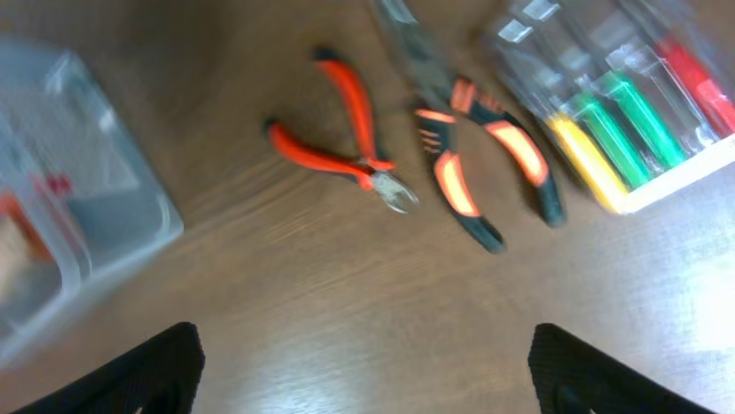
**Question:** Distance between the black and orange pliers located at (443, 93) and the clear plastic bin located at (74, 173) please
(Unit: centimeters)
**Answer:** 24 cm

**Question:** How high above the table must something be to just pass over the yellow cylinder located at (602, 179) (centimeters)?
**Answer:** 2 cm

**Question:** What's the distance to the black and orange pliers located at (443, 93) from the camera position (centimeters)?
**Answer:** 21 cm

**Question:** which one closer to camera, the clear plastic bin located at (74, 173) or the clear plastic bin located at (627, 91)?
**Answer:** The clear plastic bin located at (627, 91)

